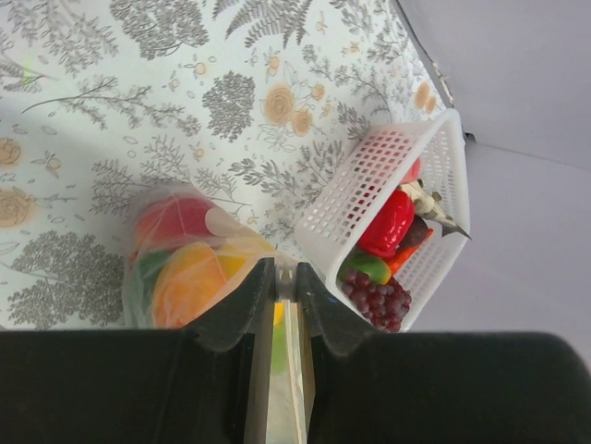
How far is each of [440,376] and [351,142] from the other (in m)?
0.47

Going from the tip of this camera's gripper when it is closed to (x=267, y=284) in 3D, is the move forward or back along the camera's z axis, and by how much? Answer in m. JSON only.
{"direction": "back", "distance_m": 0.035}

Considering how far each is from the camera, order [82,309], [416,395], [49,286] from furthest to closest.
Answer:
[82,309] → [49,286] → [416,395]

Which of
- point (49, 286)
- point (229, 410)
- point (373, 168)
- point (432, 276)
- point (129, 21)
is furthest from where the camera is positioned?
point (432, 276)

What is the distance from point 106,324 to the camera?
33.8 cm

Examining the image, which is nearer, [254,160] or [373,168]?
[254,160]

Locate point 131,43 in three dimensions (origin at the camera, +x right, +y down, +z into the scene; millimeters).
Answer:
(-113, -131, 259)

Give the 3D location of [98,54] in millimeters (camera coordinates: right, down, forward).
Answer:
(-131, -118, 247)

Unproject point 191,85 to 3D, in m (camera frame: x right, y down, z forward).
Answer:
(-0.081, -0.117, 0.302)

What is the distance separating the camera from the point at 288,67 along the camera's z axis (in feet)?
1.19

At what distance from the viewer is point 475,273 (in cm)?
72.6

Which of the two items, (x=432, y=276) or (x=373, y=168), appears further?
(x=432, y=276)

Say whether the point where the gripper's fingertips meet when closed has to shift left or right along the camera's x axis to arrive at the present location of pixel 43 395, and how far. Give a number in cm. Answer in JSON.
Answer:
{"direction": "left", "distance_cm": 1.9}

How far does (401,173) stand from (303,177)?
117mm

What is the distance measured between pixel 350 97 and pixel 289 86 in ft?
0.35

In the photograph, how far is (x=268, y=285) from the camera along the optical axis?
115 mm

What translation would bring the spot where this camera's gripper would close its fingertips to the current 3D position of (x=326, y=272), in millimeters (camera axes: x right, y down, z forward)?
(41, 31, 230)

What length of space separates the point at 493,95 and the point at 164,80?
0.53m

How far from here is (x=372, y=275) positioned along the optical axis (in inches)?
21.36

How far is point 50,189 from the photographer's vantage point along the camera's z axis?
0.26 meters

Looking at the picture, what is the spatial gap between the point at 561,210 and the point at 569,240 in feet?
0.19

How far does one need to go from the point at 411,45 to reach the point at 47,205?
0.47 m

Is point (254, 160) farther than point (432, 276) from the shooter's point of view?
No

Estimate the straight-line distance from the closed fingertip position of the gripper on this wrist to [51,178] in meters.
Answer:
0.21

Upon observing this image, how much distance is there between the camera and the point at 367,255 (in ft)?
1.84

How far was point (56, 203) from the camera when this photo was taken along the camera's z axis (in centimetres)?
26.8

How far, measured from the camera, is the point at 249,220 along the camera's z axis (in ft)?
1.35
